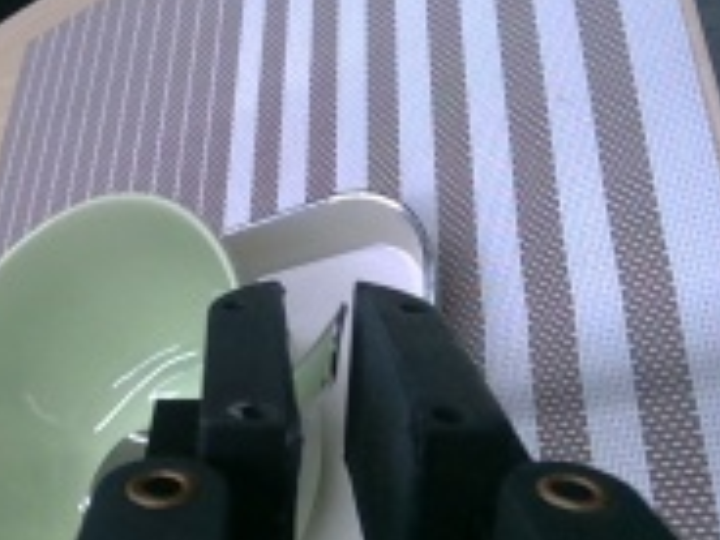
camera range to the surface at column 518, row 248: 23.1cm
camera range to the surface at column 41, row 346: 23.9cm
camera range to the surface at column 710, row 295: 20.2cm
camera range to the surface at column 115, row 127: 35.7cm
